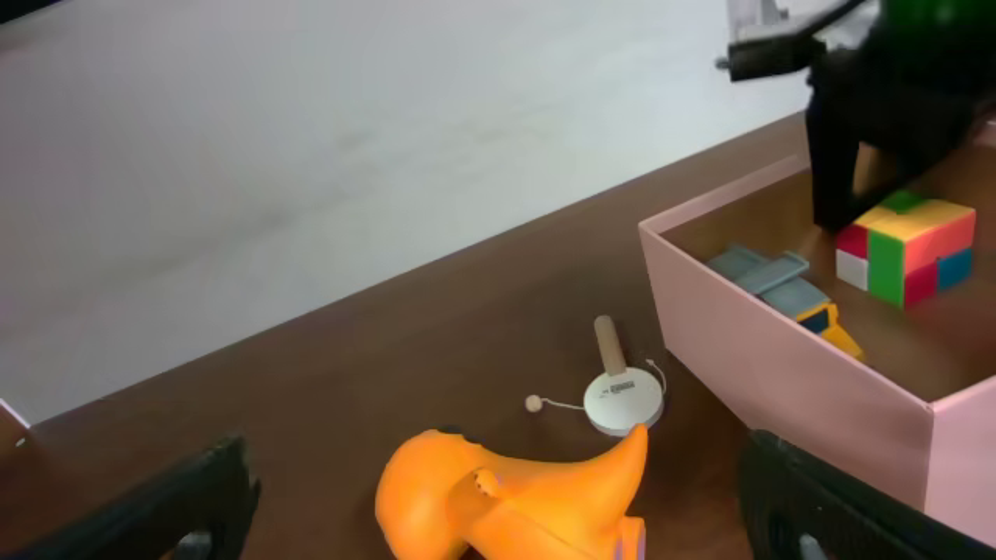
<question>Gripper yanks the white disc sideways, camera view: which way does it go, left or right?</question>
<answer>left</answer>
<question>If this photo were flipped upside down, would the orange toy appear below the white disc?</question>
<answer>no</answer>
